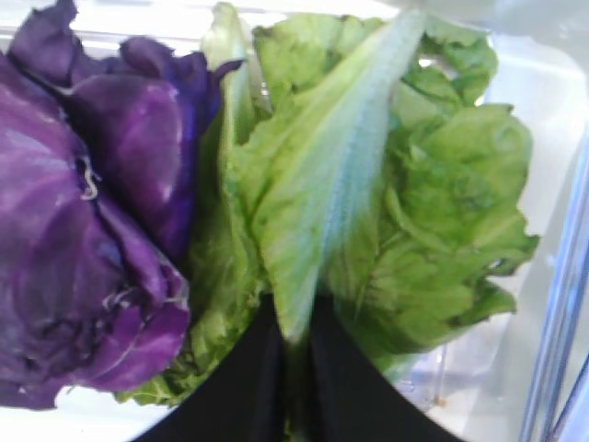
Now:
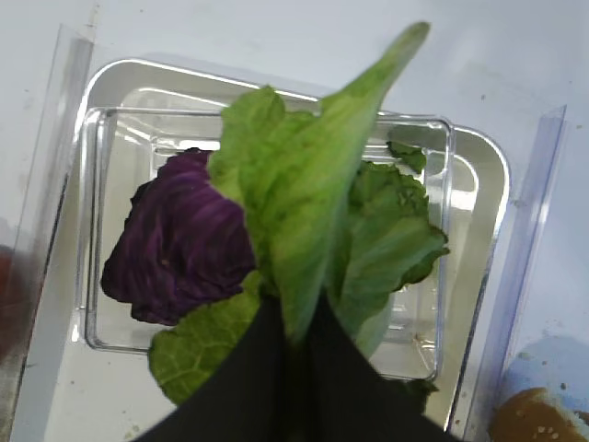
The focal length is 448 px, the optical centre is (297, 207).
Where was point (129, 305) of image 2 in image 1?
out of view
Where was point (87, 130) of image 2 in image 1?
out of view
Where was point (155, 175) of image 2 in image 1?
out of view
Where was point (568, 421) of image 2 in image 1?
out of view
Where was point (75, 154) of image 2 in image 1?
out of view
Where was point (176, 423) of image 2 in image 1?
on the gripper
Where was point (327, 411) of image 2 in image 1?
on the gripper
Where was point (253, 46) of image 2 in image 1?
out of view
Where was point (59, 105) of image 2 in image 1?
out of view
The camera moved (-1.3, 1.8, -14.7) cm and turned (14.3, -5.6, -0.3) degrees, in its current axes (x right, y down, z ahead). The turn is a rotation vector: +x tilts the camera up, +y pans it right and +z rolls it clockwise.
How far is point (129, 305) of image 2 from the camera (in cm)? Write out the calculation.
Match in image 1: out of view, so can't triangulate
Depth: about 29.8 cm
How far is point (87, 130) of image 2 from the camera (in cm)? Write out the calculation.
Match in image 1: out of view, so can't triangulate
Depth: about 29.9 cm
